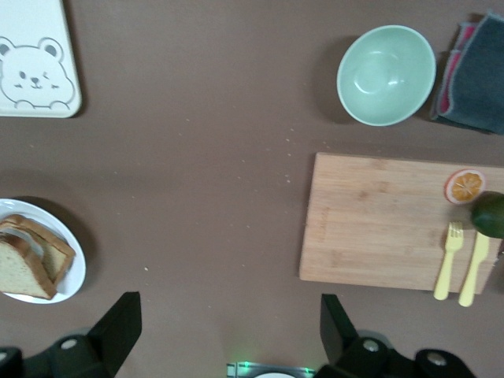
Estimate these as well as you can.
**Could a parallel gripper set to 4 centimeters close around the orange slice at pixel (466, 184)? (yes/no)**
no

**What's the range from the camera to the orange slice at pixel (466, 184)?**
46.3 centimeters

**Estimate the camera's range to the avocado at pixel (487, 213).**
44.1 centimeters

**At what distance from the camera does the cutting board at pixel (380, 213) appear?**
49.4 centimeters

